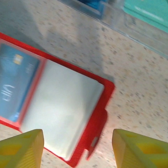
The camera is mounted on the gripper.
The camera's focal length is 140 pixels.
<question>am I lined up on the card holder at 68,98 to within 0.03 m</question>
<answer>yes</answer>
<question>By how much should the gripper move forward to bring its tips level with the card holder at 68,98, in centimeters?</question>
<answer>Along the tool axis, the card holder at 68,98 sits beyond the tool tip by 7.0 cm.</answer>
